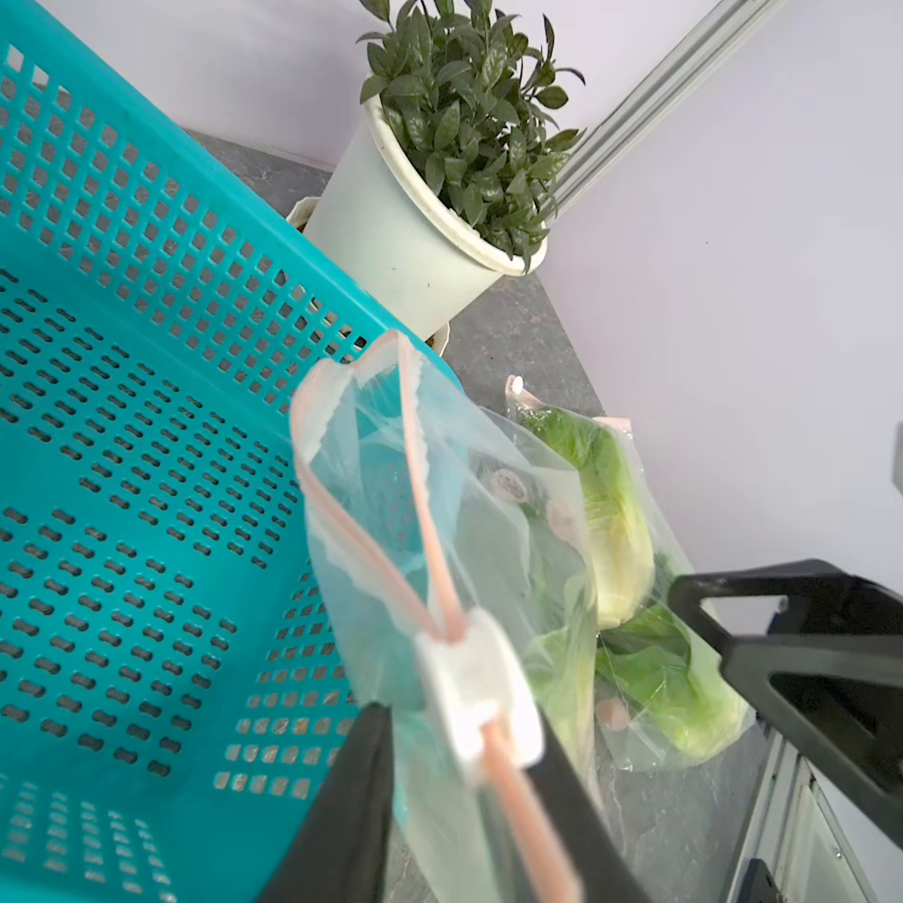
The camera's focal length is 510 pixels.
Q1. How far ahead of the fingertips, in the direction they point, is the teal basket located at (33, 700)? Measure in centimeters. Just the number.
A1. 7.9

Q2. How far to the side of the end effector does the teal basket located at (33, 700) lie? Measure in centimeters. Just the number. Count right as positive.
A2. -16.6

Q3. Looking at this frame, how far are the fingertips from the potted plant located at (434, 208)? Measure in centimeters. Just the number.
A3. 28.0

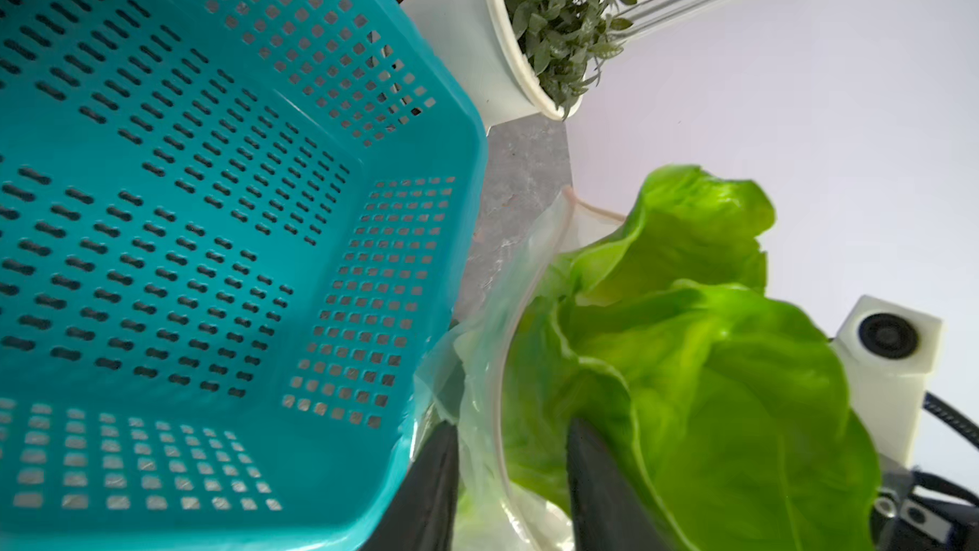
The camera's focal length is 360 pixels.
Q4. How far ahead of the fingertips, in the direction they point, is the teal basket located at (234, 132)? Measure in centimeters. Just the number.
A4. 17.6

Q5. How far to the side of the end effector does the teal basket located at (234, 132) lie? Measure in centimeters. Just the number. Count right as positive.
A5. -17.6

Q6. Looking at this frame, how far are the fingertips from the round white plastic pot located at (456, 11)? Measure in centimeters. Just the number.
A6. 29.1

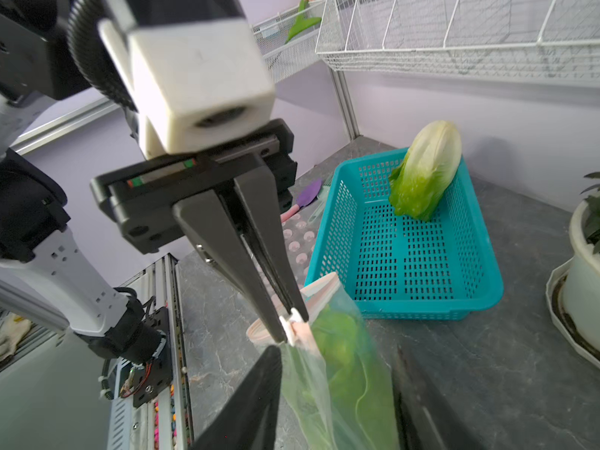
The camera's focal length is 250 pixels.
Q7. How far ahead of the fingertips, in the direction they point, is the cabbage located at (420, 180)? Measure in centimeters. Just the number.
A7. 39.0

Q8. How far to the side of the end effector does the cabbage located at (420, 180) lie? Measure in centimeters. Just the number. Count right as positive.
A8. +15.8

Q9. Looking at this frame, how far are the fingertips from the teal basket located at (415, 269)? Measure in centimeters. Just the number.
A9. 40.5

